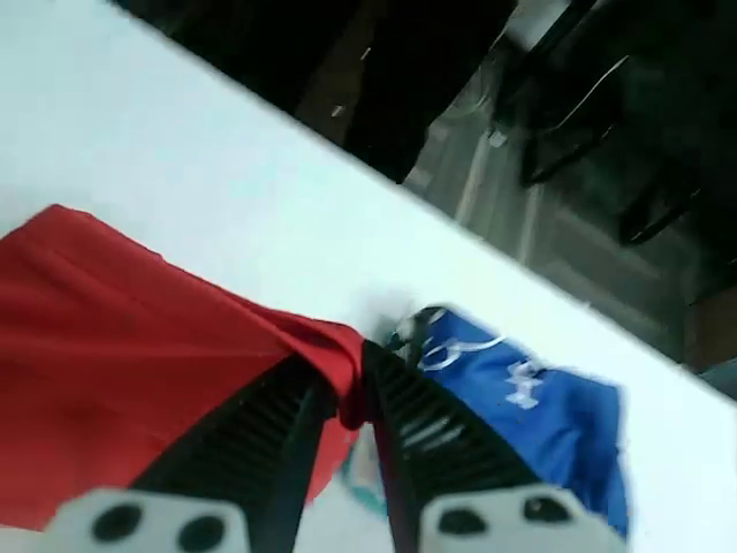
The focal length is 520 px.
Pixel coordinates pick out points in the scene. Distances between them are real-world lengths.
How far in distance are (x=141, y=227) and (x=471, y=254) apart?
296 mm

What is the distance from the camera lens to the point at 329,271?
431 millimetres

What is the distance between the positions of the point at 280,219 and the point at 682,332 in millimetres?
1741

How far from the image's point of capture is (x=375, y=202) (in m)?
0.487

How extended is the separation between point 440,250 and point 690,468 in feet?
1.028

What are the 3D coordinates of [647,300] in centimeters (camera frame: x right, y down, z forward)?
(94.5, 10.4, 173.9)

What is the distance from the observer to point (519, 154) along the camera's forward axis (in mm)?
1810

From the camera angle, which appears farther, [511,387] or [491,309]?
[491,309]

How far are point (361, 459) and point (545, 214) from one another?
5.063ft

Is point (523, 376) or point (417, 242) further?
point (417, 242)

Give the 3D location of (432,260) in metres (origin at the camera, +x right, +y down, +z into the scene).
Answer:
(0.065, -0.007, 0.482)

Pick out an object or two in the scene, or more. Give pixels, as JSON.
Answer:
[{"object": "blue shirt", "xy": [518, 403]}, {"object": "red shirt", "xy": [127, 356]}]

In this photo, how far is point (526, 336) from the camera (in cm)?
48.7

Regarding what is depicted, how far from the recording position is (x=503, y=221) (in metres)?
1.617

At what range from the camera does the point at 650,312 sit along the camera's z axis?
1715 mm

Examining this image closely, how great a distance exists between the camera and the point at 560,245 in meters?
1.676

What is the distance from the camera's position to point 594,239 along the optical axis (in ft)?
5.811
